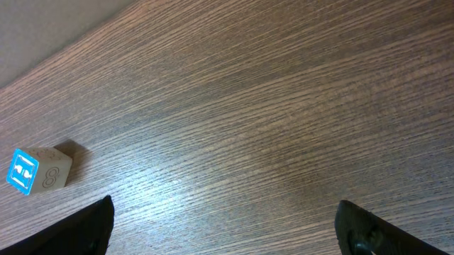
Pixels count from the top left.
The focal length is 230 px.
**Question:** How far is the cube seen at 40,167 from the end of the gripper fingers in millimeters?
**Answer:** It measures 166 mm.

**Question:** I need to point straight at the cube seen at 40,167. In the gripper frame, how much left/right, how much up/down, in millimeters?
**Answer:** Move the gripper 144 mm left and 32 mm down.

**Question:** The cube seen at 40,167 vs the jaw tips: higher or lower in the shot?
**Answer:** In the shot, the cube seen at 40,167 appears higher than the jaw tips.

